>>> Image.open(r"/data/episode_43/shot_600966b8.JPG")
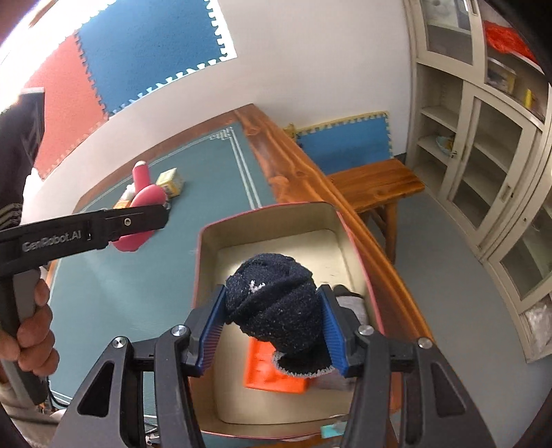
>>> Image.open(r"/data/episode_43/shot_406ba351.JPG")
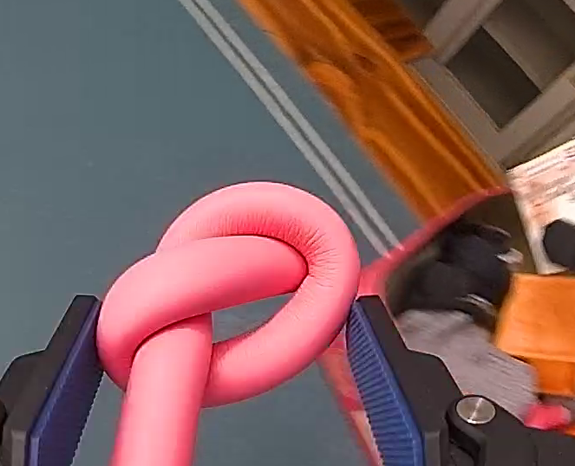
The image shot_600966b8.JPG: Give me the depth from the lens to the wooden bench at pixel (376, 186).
about 0.734 meters

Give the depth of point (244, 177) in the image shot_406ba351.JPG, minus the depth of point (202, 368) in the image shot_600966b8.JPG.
0.244 meters

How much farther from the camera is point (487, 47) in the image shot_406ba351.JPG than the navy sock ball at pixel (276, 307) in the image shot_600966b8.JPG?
1.465 meters

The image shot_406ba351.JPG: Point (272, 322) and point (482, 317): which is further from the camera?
point (482, 317)

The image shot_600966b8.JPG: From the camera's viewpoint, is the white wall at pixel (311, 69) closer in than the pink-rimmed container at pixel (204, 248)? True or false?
false

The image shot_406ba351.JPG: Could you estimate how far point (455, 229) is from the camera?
about 0.303 meters

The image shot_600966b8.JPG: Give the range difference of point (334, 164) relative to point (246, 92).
about 0.326 meters

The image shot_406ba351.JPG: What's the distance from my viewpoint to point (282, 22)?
about 0.374 meters

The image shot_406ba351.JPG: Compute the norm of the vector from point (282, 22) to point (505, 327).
about 0.262 meters

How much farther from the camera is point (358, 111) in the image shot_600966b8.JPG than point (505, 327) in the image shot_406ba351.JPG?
0.612 meters

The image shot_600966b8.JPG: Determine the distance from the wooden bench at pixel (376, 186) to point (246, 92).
about 0.646 meters

